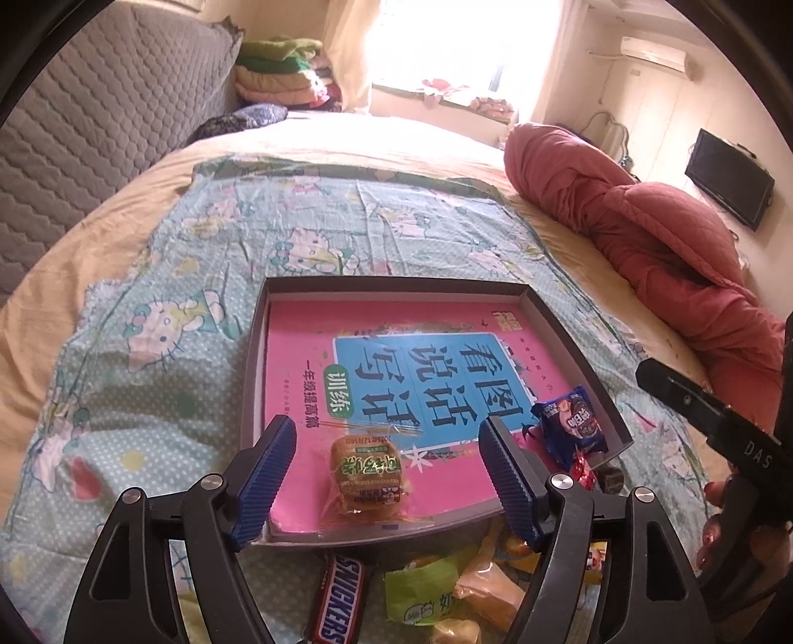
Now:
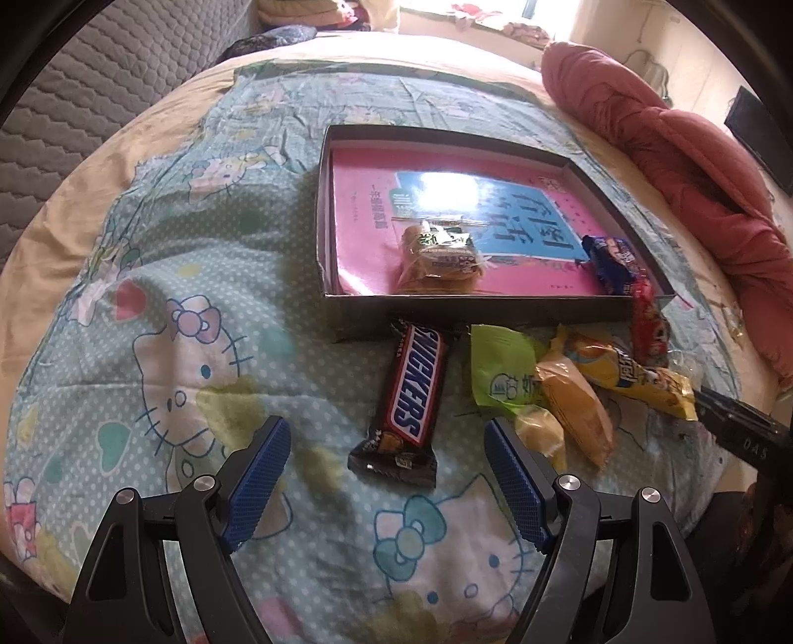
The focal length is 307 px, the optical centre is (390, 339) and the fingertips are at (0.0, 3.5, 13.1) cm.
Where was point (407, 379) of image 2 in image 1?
[331, 607]
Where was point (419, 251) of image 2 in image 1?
[341, 484]
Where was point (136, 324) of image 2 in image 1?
[95, 509]
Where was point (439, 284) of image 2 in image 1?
[362, 515]
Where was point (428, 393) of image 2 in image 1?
[351, 615]
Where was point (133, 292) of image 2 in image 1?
[86, 474]
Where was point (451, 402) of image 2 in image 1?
[376, 609]
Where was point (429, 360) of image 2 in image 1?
[350, 590]
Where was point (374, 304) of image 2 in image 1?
[299, 548]
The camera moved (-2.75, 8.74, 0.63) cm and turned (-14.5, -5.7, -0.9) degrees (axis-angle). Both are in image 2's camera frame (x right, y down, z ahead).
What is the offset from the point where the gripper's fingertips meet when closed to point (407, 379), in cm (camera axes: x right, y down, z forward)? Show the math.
In image 1: (331, 607)
Lens distortion: too large to triangulate
Depth ≈ 13.8 cm
Right of the camera = (x − centre x) × depth ÷ focal length = (407 − 390) × 13.8 ÷ 307 = 0.8 cm
Down from the camera = (y − centre y) × depth ÷ focal length = (379 − 339) × 13.8 ÷ 307 = 1.8 cm
Offset = (right, down, depth) − fingertips = (0.8, 1.8, 13.8) − (0.0, 3.5, 13.1) = (0.8, -1.7, 0.7) cm
Is that point where the fingertips would close? maybe
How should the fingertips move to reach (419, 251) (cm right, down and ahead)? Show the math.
In image 1: (341, 484)
Lens distortion: too large to triangulate
Depth ≈ 16.6 cm
Right of the camera ≈ 1.6 cm
Down from the camera ≈ -5.0 cm
Offset = (right, down, depth) − fingertips = (1.6, -5.0, 16.6) − (0.0, 3.5, 13.1) = (1.6, -8.5, 3.5) cm
Is that point where the fingertips would close? no
